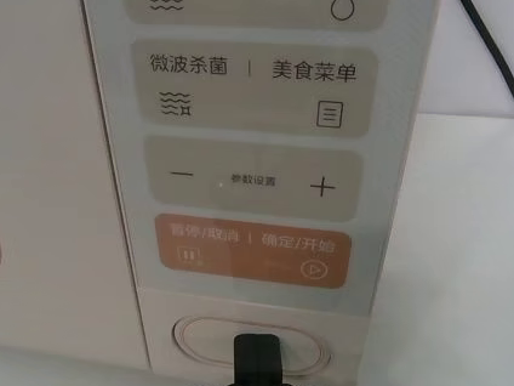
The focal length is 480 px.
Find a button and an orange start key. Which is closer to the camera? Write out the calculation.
Button: pixel (209, 340), depth ≈ 17.4 cm
Orange start key: pixel (252, 249), depth ≈ 14.5 cm
Depths: 14.5 < 17.4
Closer: orange start key
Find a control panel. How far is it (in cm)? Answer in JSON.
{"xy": [252, 106], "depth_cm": 11.9}
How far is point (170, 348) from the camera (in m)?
0.181
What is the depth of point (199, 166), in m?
0.132
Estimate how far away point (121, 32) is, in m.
0.114
